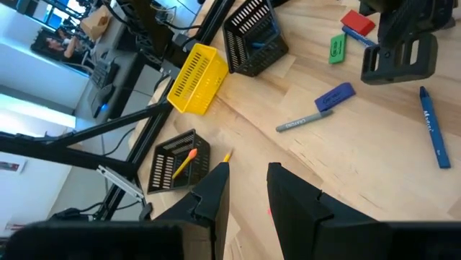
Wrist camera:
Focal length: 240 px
Q: Would moving the gripper 20 inches in its pointing direction leave it still before the grey stick?
[A] No
[B] Yes
A: A
Q: The grey stick sideways from the fingers: how far?
[A] right by 5 inches
[B] left by 5 inches
A: A
